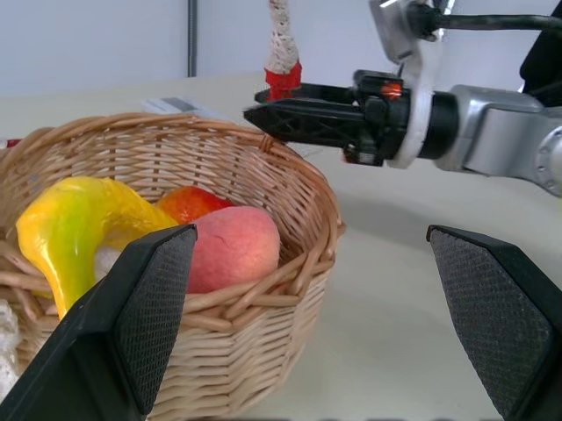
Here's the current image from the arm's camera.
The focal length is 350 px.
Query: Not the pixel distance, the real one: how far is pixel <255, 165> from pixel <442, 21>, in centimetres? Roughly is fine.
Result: 16 centimetres
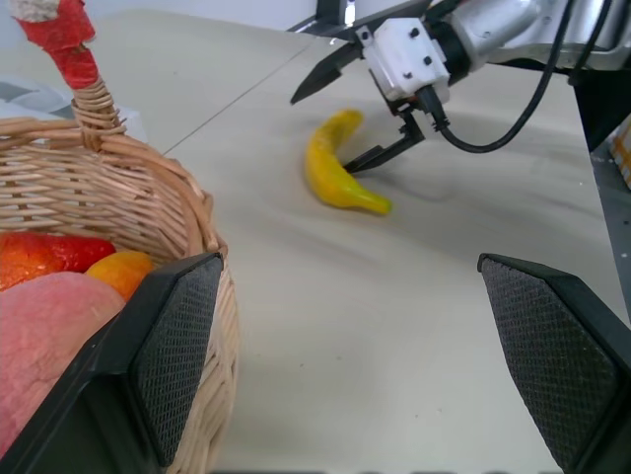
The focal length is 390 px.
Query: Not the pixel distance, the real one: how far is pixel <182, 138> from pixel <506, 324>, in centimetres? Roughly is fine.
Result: 36 centimetres
